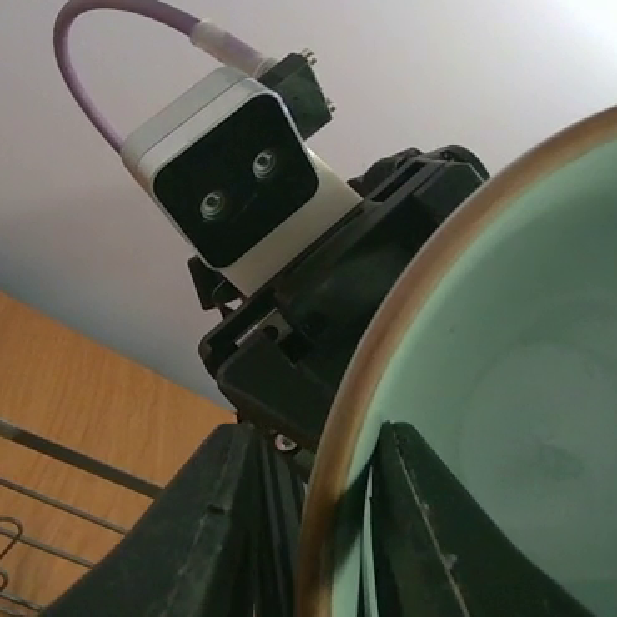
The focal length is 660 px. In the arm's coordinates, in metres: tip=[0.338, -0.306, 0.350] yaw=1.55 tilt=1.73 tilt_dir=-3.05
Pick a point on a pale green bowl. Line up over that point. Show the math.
Pale green bowl: pixel (609, 341)
Where the gripper would land: (310, 464)
Error right in the image ≈ 0.045 m
Error up in the image ≈ 0.035 m
Image right, in the arm's axes = (cos(yaw), sin(yaw)) = (cos(1.55), sin(1.55)) = (0.021, 1.000)
Image up, in the arm's axes = (-sin(yaw), cos(yaw)) = (-1.000, 0.021)
Move = error right × image right + error up × image up = 0.045 × (0.021, 1.000) + 0.035 × (-1.000, 0.021) = (-0.034, 0.046) m
New position = tip + move = (0.338, -0.306) + (-0.034, 0.046) = (0.304, -0.260) m
Distance to move = √((-0.034)² + 0.046²) = 0.057 m
Lined up before the move (within 0.02 m)? 0.057 ≥ 0.02, so no
